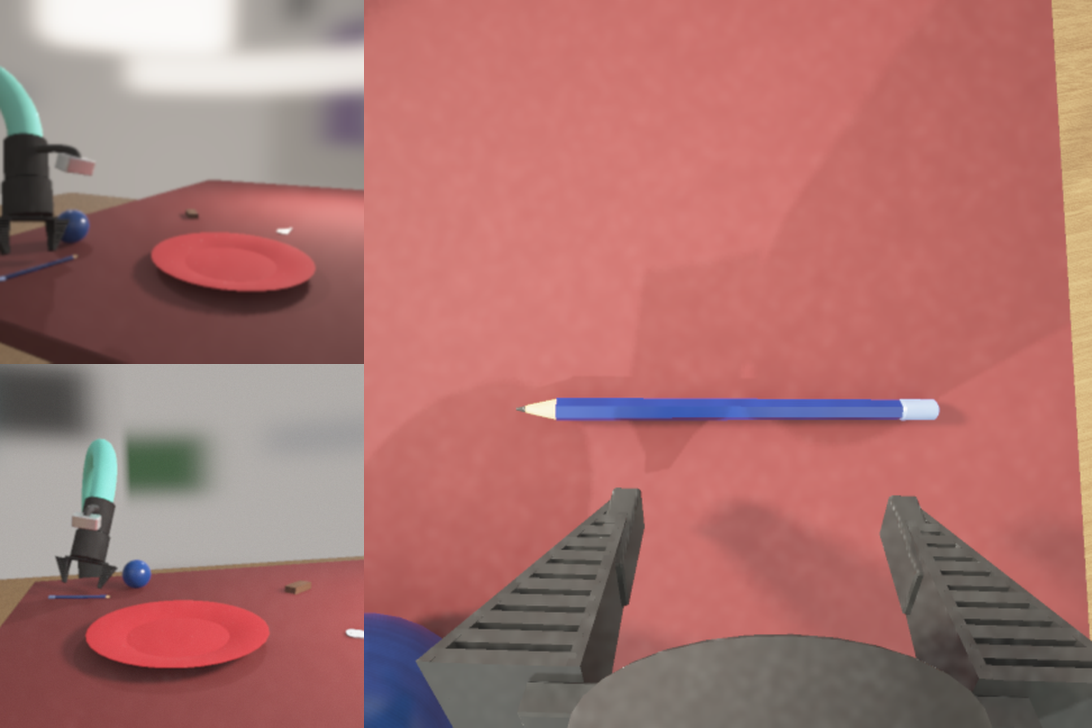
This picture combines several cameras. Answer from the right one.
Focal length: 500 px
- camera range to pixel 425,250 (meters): 0.136
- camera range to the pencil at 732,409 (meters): 0.153
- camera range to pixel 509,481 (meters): 0.152
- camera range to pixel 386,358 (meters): 0.139
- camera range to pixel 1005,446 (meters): 0.181
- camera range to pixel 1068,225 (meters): 1.079
